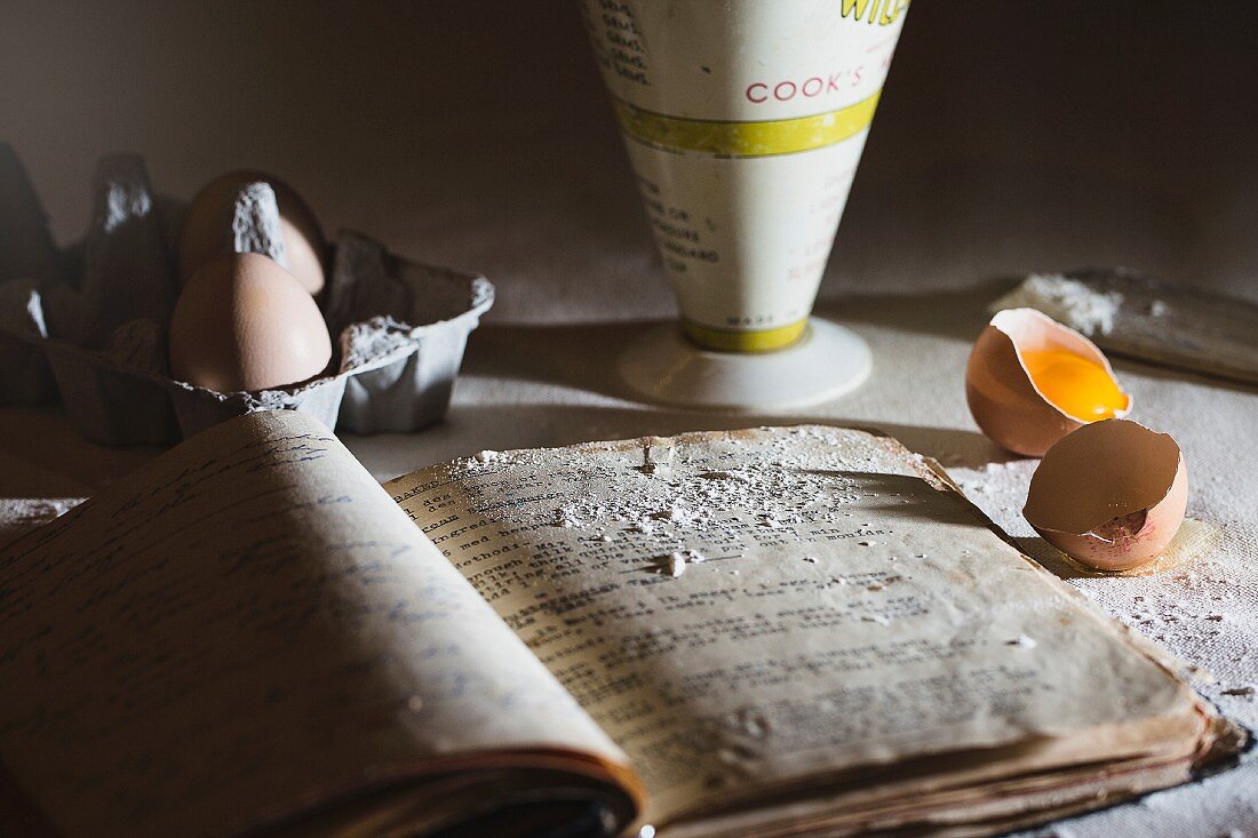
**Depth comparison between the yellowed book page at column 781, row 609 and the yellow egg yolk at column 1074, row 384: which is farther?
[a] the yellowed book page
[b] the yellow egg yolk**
[b]

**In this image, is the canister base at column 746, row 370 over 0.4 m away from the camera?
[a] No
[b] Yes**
[b]

